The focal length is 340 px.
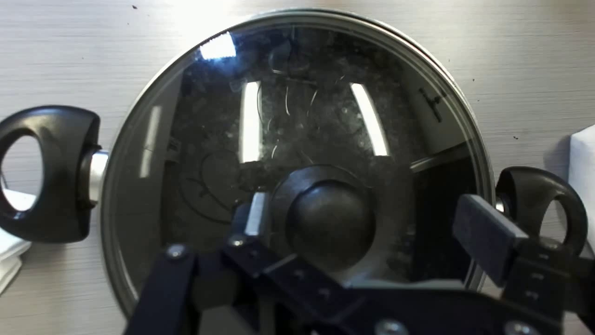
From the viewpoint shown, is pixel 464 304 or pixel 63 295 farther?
pixel 63 295

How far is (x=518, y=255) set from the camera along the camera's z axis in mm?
108

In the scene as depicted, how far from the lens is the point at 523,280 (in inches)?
3.59

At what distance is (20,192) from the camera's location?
0.981ft

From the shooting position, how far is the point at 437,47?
334 millimetres

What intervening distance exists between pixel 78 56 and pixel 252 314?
0.293 metres

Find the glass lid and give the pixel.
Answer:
(302, 56)

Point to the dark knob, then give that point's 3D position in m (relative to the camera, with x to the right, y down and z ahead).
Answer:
(331, 223), at (0.017, 0.028, 0.175)

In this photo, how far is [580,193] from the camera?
34.8cm

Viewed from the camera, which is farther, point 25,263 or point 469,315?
point 25,263

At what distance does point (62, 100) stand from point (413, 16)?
0.329 metres

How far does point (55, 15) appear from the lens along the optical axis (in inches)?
11.46

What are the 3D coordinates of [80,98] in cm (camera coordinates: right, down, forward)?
(-19.1, -6.1, 29.9)

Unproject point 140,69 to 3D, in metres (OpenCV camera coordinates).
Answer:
(-0.140, -0.088, 0.302)

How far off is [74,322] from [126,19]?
28.0 centimetres

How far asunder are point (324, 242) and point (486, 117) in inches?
10.32

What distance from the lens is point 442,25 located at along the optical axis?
333mm

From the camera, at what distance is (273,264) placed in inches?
3.96

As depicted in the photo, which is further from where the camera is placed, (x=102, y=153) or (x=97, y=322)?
(x=97, y=322)
